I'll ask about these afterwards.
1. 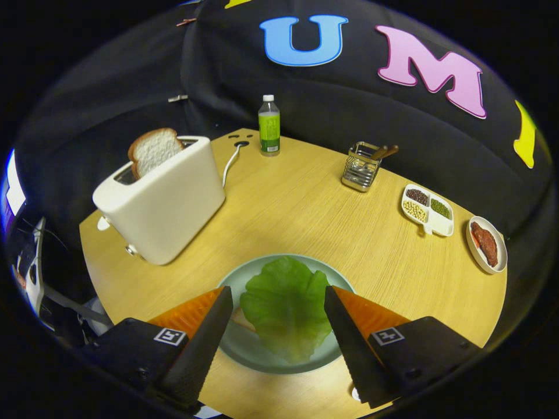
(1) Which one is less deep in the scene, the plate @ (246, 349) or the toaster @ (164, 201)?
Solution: The plate
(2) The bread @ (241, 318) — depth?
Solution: 20.6 centimeters
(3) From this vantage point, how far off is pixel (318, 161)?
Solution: 54.0 centimeters
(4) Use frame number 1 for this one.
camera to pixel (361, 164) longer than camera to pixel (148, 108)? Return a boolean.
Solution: False
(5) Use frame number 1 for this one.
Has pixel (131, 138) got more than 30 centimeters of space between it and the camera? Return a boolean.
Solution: True
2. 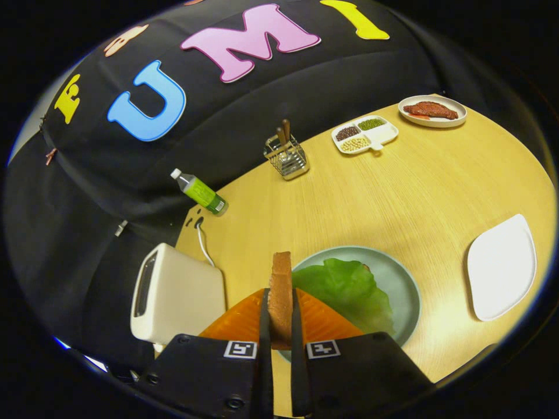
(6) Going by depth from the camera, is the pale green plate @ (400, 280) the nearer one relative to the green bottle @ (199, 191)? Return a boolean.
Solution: True
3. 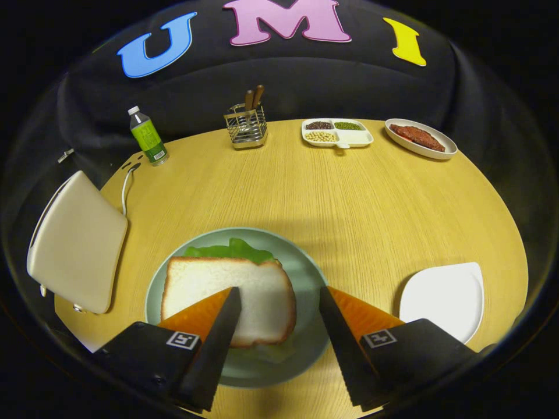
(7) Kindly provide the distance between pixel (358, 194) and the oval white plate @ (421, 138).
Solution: 28.2 centimeters
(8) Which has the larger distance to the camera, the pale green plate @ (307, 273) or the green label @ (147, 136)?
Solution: The green label
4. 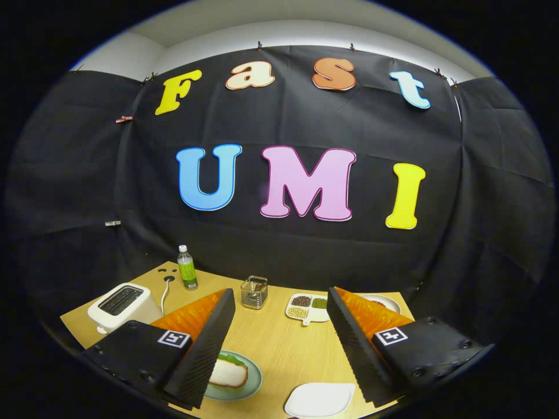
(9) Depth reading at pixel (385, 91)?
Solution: 57.9 centimeters
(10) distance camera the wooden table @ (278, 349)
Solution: 37.3 centimeters
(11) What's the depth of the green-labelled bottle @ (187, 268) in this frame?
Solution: 63.4 centimeters
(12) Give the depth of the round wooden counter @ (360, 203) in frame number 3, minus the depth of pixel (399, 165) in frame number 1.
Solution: -26.3 centimeters
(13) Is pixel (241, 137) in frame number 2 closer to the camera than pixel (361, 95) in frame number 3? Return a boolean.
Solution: False
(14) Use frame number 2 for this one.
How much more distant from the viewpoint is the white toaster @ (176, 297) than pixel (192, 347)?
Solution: 16.2 centimeters
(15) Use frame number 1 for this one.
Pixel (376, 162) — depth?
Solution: 35.6 centimeters
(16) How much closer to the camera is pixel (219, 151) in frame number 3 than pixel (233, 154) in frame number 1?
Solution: 15.7 centimeters
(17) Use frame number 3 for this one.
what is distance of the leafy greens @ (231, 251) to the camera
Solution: 20.0 centimeters
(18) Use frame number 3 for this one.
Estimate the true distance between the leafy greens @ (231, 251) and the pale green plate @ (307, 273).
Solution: 8.6 centimeters
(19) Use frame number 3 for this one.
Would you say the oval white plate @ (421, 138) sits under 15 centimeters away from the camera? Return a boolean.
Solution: False
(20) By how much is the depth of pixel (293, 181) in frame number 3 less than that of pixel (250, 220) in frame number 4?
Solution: 45.7 centimeters
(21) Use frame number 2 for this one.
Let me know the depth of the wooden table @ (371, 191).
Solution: 30.7 centimeters
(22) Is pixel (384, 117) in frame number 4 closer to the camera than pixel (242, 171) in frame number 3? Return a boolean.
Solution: False
